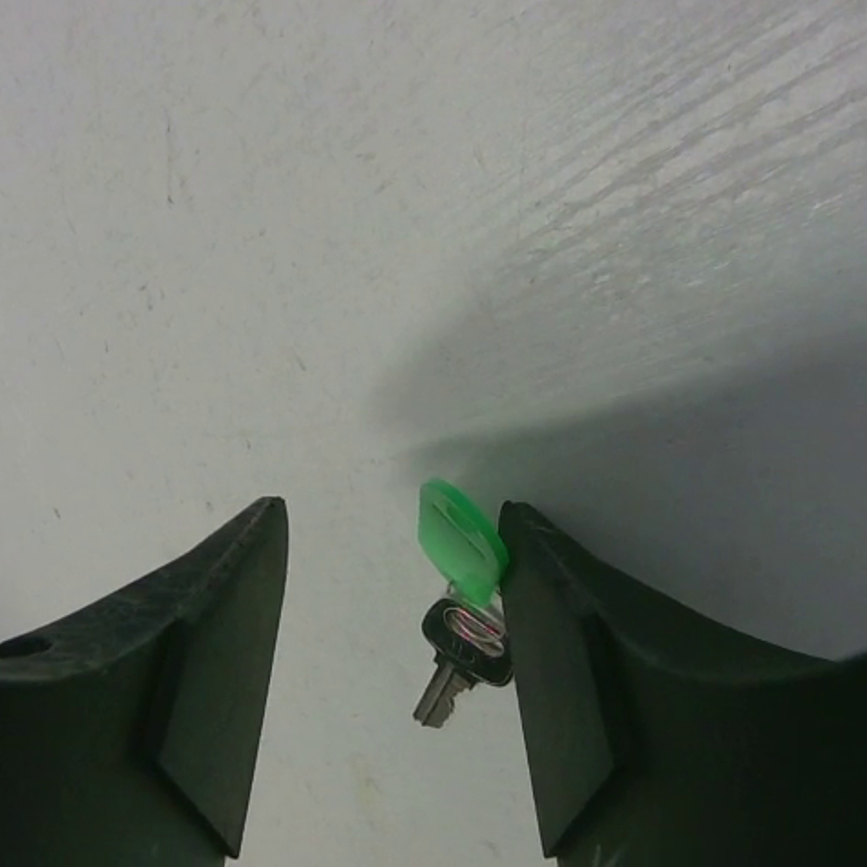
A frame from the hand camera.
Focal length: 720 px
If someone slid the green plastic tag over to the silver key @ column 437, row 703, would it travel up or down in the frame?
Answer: down
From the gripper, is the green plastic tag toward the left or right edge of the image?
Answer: right
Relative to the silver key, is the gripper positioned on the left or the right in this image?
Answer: left
